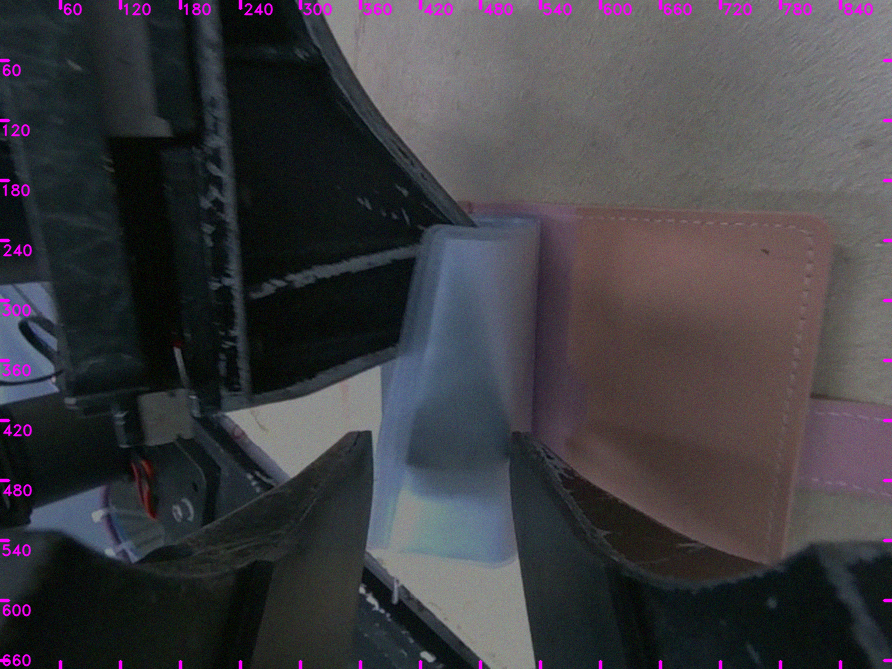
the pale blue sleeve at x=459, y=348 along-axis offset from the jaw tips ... 0.5 inches
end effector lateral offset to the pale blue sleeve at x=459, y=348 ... right 0.2 inches
